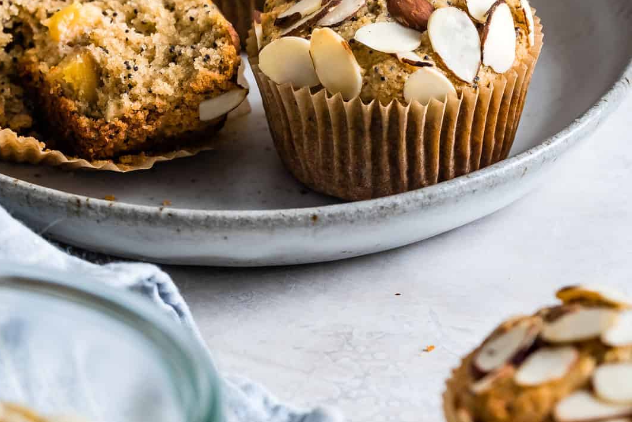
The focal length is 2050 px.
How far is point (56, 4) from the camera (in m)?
0.543
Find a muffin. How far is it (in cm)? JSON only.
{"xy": [391, 69], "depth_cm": 50.3}
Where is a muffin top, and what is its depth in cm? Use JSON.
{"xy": [394, 27], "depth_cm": 50.9}
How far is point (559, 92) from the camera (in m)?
0.562
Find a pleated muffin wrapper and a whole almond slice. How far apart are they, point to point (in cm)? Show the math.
Pleated muffin wrapper: at (393, 132), depth ≈ 50.5 cm
Whole almond slice: at (456, 42), depth ≈ 50.8 cm
Offset across the image ≈ 2.7 cm
Depth offset = 50.8 − 50.5 = 0.3 cm
Total distance = √(offset across the image² + depth offset²) = √(2.7² + 0.3²) = 2.7 cm
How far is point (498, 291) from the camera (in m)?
0.491
